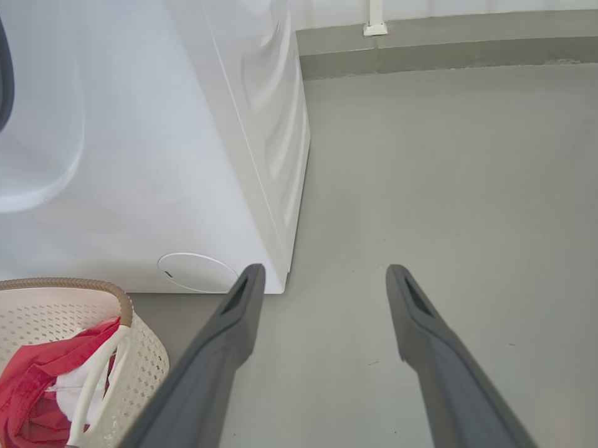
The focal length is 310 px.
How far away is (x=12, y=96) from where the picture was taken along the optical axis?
0.28 meters

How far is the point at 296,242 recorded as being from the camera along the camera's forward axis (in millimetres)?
552

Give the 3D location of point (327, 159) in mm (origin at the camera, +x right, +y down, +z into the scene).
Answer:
(63, -145, 708)

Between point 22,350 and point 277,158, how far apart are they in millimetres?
414

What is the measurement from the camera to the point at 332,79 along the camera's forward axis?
3.204 ft

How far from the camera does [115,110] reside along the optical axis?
0.25 metres

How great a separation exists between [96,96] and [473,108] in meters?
0.80

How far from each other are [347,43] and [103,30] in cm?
90.9

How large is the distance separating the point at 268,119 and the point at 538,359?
0.47 metres

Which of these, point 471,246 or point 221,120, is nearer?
point 221,120

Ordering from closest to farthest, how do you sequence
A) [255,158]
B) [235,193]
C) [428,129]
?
[235,193]
[255,158]
[428,129]

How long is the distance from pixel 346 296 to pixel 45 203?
396 millimetres

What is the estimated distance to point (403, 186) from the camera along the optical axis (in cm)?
60.9

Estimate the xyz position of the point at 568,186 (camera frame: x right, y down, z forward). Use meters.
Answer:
(0.501, -0.072, 0.540)

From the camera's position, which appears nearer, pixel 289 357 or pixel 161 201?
pixel 161 201

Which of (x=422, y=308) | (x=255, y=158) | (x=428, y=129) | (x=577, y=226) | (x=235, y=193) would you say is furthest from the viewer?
(x=428, y=129)

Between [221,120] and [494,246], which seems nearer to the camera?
[221,120]

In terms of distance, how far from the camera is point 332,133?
776 millimetres

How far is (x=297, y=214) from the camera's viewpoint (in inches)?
22.59

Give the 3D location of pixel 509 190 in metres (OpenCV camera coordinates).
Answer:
(0.395, -0.063, 0.557)

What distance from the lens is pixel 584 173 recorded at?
55.4cm

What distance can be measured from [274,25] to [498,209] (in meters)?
0.47

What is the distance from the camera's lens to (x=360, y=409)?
356 mm
